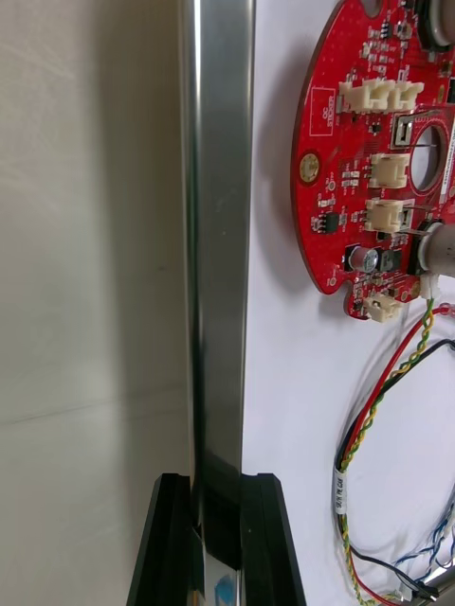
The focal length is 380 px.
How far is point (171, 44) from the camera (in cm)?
9.5
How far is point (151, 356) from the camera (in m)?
0.123
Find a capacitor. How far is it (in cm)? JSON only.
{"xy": [359, 259], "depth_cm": 12.8}
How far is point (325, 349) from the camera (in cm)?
15.5
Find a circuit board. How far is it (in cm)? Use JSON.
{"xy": [383, 63], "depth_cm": 11.3}
